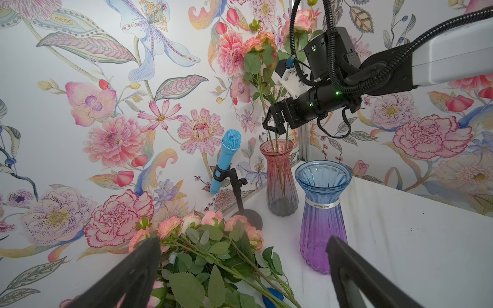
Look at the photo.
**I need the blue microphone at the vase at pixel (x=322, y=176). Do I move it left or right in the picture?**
Right.

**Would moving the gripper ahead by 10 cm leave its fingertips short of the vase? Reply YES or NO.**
YES.

